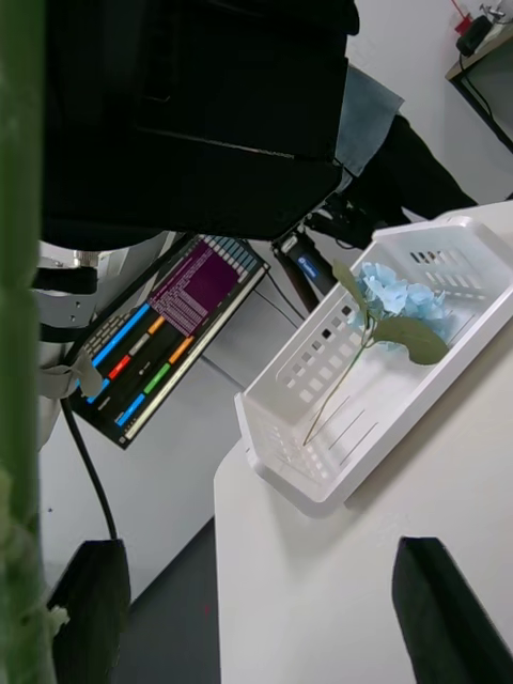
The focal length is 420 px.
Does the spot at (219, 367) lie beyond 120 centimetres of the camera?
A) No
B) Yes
B

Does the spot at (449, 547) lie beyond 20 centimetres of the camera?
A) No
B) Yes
B

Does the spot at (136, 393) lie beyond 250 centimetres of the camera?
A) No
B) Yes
A

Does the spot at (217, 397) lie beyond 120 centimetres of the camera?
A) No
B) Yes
B

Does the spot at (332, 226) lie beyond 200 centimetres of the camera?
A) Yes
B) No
B

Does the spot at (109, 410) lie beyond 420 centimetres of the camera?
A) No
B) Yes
A

